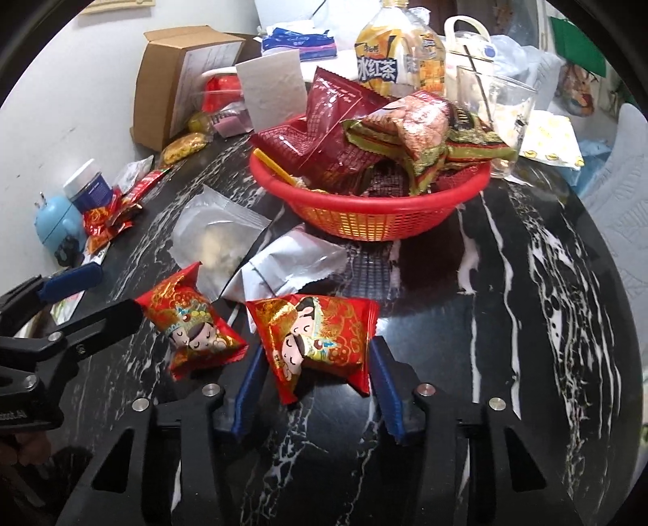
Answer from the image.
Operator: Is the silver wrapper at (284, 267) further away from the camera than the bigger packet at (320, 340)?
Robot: yes
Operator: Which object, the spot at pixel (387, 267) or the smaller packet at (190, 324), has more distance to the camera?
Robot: spot at pixel (387, 267)
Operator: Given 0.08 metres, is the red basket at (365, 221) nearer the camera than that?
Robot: no
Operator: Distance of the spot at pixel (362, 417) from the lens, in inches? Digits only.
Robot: 4.3
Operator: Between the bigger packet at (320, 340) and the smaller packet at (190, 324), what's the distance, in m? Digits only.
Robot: 0.070
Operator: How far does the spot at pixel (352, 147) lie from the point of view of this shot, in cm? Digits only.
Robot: 14.9
